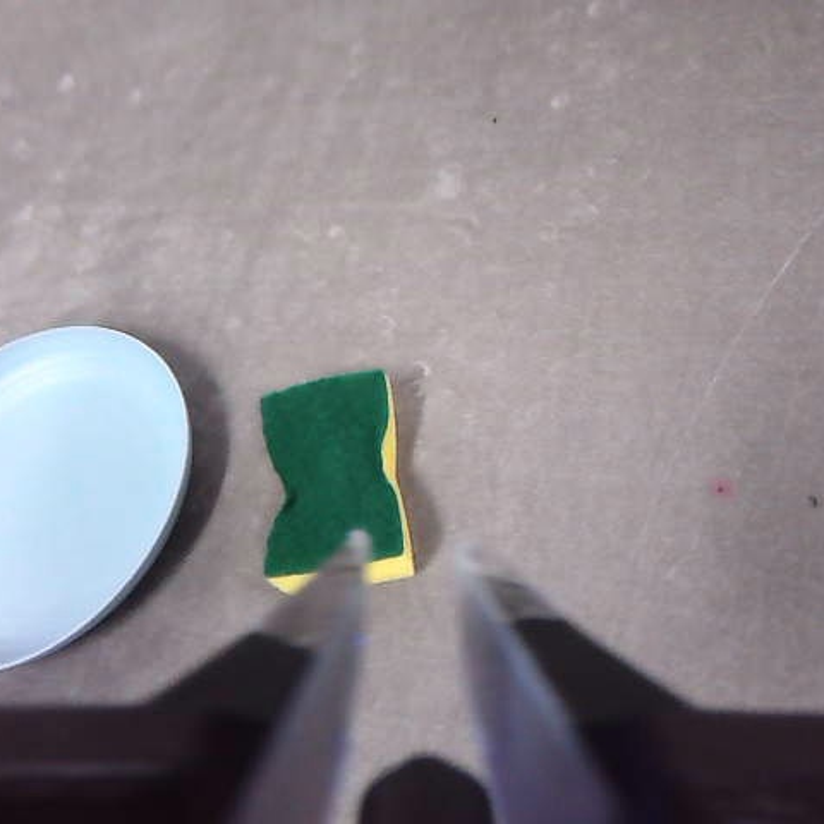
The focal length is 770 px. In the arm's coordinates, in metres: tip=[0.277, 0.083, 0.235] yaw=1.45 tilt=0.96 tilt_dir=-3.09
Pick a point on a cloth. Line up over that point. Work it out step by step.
Cloth: at (335, 478)
Going straight down, the gripper lands at: (536, 761)
Error right in the picture ≈ -0.081 m
Error up in the picture ≈ 0.119 m
Picture right, in the arm's axes = (cos(yaw), sin(yaw)) = (cos(1.45), sin(1.45)) = (0.121, 0.993)
Picture up, in the arm's axes = (-sin(yaw), cos(yaw)) = (-0.993, 0.121)
Move = error right · picture right + error up · picture up = -0.081 · (0.121, 0.993) + 0.119 · (-0.993, 0.121) = (-0.128, -0.066) m
Target = tip + move = (0.277, 0.083) + (-0.128, -0.066) = (0.149, 0.017) m
Length of the move = √((-0.128)² + (-0.066)²) = 0.144 m
Lined up already (within 0.02 m)? 0.144 ≥ 0.02, so no
